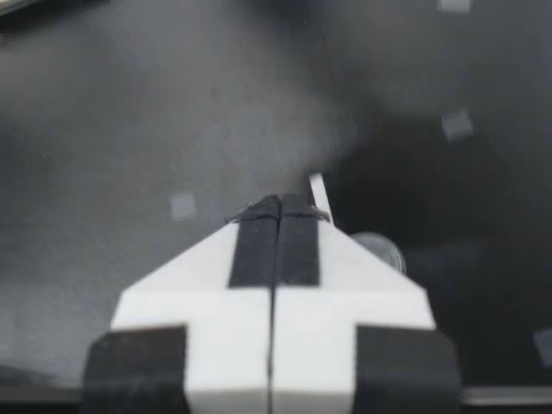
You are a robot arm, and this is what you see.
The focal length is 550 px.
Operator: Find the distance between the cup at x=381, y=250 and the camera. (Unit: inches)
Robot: 13.7
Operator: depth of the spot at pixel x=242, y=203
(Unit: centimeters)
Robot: 41.7
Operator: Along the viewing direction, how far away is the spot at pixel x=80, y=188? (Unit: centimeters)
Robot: 47.3
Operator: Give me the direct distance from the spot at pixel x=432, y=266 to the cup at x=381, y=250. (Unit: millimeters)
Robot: 34
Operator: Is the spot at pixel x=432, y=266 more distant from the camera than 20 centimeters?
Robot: yes
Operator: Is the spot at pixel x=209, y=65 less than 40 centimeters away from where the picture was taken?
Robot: no
